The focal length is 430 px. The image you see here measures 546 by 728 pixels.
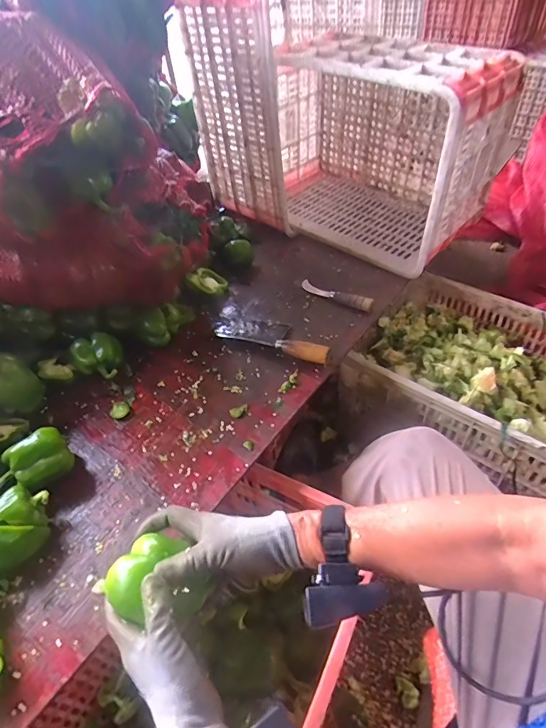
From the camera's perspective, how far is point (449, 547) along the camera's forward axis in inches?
14.63

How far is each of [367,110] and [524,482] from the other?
93.1 cm

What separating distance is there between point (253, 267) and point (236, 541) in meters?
0.701

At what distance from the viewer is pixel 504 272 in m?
1.326

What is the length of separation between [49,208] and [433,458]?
0.671 m

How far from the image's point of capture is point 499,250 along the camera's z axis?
4.538 ft

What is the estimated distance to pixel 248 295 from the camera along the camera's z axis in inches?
36.44

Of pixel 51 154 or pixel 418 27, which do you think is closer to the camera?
pixel 51 154

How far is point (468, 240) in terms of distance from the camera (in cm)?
142.3

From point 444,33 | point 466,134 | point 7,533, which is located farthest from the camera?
point 444,33

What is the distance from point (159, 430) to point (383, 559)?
42.0 cm

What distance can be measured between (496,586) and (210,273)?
0.769 meters

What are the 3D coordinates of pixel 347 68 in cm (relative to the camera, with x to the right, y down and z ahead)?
(14.4, -57.1, 82.4)

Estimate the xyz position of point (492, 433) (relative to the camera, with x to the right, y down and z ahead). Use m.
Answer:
(0.386, 0.123, 0.752)

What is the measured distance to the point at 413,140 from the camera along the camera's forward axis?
1013 millimetres

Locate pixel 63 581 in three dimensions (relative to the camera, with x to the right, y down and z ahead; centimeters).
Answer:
(-26.0, 27.1, 53.1)

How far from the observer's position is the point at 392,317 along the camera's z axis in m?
1.030

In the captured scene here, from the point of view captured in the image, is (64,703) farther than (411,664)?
No

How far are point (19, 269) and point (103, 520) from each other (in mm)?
417

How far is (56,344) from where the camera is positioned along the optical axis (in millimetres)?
814

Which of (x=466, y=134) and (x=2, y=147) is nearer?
(x=2, y=147)

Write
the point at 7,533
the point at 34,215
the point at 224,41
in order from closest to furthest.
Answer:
the point at 7,533 → the point at 34,215 → the point at 224,41

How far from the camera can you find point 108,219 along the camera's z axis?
71.6 centimetres
